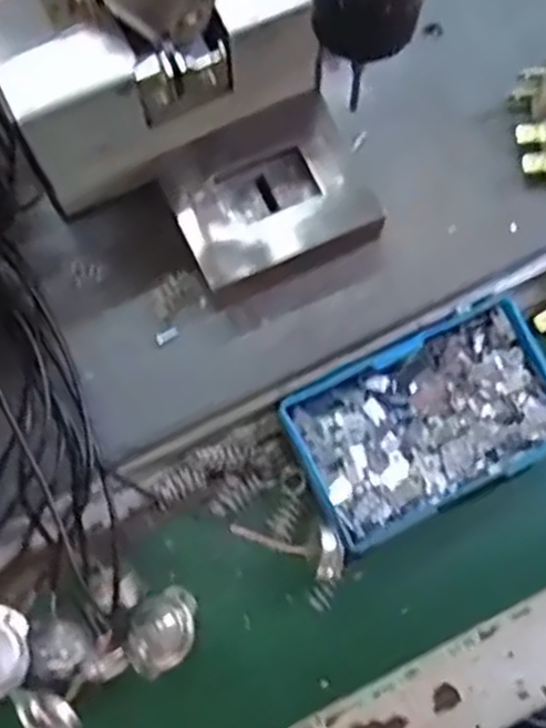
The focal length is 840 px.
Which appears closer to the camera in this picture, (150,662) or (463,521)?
(150,662)

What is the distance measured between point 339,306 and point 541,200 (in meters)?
0.103

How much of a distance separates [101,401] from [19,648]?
10.5 centimetres

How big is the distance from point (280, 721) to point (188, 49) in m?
0.273

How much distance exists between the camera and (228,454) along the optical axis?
0.367m

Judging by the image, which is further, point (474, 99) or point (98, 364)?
point (474, 99)

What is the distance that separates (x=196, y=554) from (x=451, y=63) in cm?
25.5

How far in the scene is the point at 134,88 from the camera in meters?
0.312

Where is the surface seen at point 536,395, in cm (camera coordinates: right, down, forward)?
(11.6, 1.4, 36.9)

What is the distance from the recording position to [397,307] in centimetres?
36.8

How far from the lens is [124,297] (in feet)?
1.182

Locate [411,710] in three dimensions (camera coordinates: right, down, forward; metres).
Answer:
(0.058, 0.146, 0.348)

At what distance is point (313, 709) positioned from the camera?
13.75 inches

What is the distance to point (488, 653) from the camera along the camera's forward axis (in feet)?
1.160

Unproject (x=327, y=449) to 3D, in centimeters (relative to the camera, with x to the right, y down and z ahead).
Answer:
(2.4, 3.8, 36.7)

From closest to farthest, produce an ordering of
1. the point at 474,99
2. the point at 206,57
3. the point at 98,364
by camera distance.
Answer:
the point at 206,57, the point at 98,364, the point at 474,99

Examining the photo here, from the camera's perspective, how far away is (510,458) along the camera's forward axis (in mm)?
362

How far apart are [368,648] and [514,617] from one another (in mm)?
64

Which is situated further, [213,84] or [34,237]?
[34,237]

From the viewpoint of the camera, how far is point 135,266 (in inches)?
14.34

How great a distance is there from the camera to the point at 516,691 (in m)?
0.351

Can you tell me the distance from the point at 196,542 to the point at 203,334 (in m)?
0.092

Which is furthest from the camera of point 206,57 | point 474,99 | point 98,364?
point 474,99
